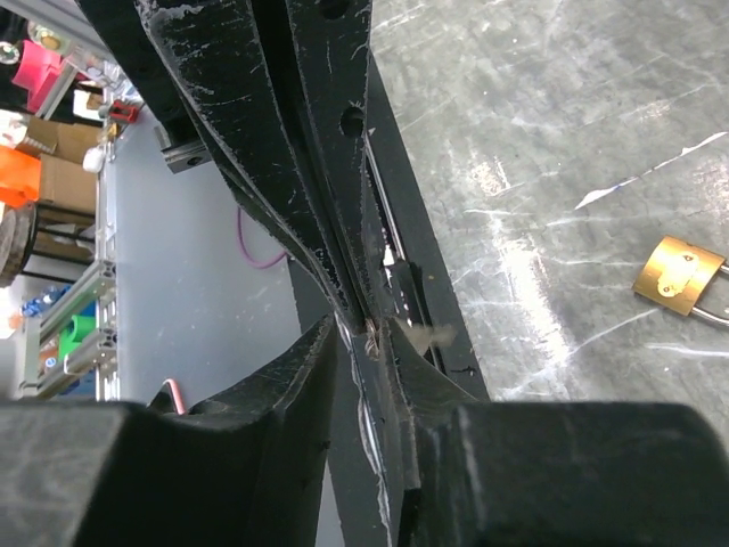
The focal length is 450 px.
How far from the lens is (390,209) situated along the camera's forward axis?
400mm

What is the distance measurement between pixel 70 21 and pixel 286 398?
74.7 centimetres

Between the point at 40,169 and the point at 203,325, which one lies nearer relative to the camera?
the point at 203,325

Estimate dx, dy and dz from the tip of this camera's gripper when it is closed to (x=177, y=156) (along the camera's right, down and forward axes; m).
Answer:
(-0.068, -0.061, 0.017)

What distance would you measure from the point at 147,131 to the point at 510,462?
33.68 inches

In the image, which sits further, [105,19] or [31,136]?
[31,136]

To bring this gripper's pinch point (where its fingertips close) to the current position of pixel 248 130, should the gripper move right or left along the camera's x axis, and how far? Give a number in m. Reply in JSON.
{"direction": "left", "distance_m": 0.026}

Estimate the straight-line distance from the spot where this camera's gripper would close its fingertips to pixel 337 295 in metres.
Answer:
0.013

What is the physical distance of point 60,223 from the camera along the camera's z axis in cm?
201.9

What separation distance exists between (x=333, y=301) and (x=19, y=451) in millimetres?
129

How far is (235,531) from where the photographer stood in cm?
6.1

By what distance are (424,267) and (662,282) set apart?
16.8 cm

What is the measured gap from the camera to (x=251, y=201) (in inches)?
6.70

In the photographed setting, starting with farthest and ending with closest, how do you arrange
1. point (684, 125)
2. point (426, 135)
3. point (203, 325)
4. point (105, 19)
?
point (203, 325) > point (426, 135) > point (684, 125) > point (105, 19)

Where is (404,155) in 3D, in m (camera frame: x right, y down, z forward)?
(0.029, -0.103, 0.400)

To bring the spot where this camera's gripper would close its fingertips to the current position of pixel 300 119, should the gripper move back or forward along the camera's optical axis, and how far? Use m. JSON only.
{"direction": "back", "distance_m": 0.027}

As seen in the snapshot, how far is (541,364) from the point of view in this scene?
0.292 metres

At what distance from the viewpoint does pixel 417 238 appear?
1.229 feet

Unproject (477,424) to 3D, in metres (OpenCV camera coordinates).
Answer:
(0.008, 0.012, 0.034)

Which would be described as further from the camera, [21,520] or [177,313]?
[177,313]

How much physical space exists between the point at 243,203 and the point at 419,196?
0.229 metres

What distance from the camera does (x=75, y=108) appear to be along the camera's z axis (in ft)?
4.937

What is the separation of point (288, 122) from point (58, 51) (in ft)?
2.541

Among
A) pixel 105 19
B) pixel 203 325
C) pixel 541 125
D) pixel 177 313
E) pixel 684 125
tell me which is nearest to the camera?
pixel 105 19

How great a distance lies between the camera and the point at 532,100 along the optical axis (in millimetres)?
331

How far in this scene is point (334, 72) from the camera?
0.373 feet

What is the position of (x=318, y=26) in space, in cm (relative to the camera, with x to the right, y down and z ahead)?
(-1.3, -5.7, 10.4)
